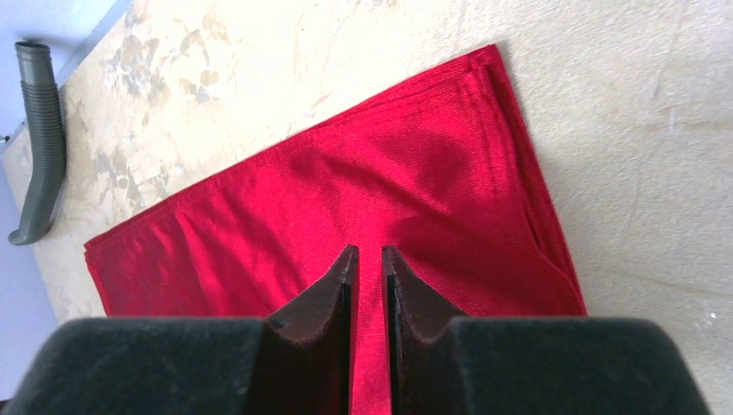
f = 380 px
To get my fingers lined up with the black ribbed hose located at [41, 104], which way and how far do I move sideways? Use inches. left by 11.6
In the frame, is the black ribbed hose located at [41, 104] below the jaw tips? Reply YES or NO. NO
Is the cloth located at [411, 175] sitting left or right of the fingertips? right
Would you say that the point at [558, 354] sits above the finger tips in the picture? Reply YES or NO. NO
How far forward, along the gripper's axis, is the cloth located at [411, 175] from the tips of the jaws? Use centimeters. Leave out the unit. 2.0
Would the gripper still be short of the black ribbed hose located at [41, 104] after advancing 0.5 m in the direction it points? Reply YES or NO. NO
